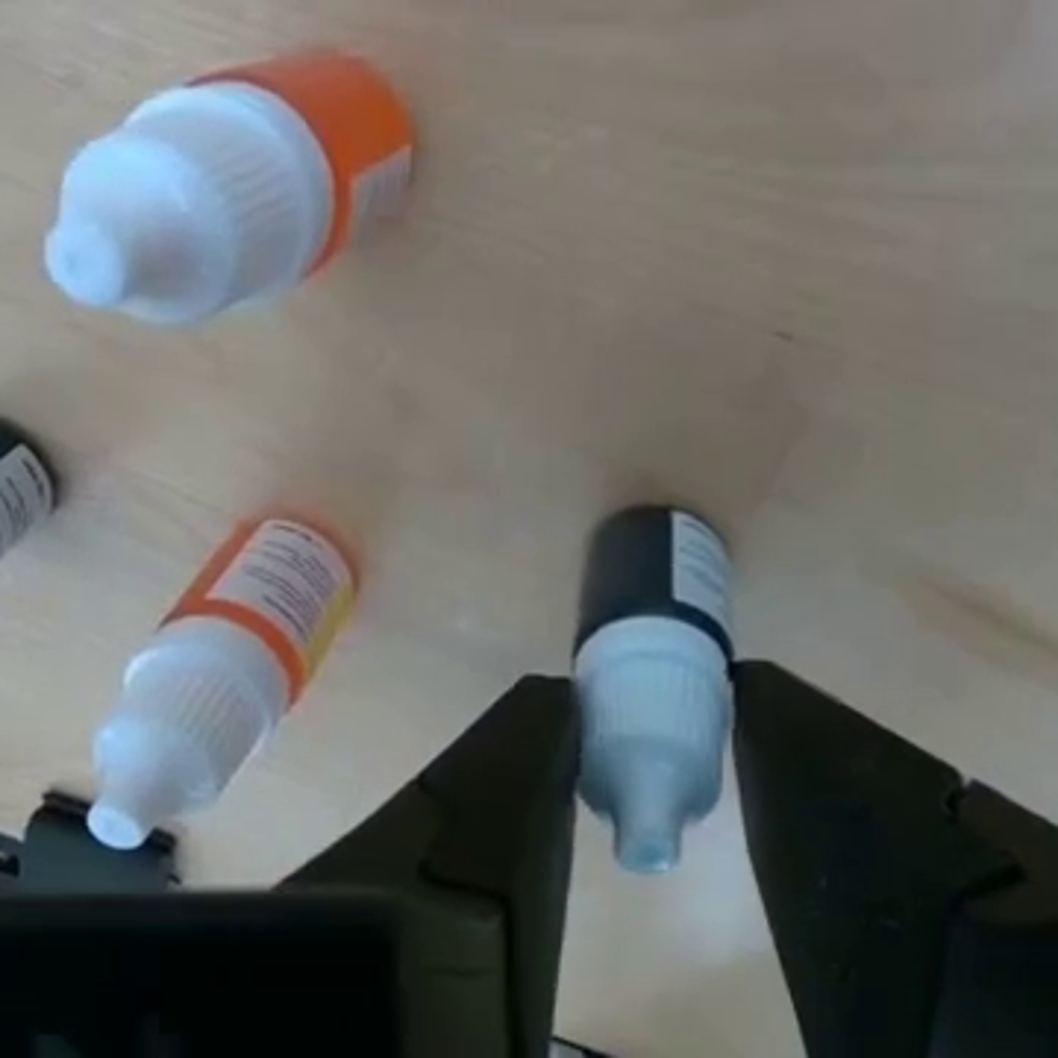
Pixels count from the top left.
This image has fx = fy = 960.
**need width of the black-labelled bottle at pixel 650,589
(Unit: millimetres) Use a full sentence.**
The black-labelled bottle at pixel 650,589 has a width of 15 mm.

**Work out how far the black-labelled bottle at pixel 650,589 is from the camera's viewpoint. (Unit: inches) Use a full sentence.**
The camera is separated from the black-labelled bottle at pixel 650,589 by 4.2 in.

